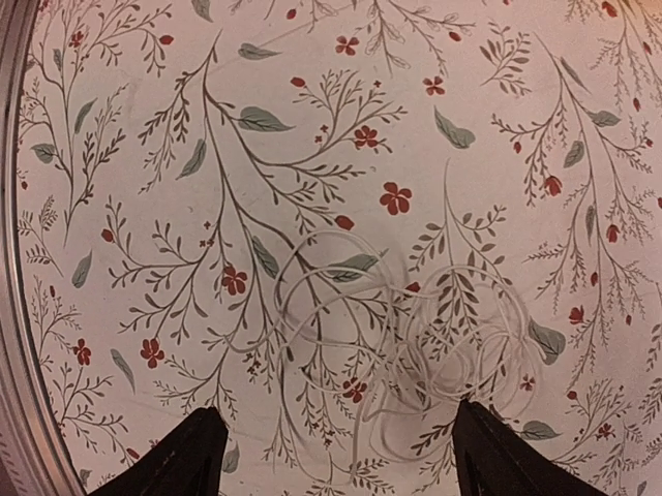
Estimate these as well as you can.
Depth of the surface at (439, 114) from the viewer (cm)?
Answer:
around 17.6 centimetres
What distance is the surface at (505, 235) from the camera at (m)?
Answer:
around 0.174 metres
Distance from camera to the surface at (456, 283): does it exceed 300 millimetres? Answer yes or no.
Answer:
no
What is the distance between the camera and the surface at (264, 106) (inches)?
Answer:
around 7.2 inches
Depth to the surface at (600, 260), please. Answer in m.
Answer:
around 0.170 metres
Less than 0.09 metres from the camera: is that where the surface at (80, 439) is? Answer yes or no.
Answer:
no
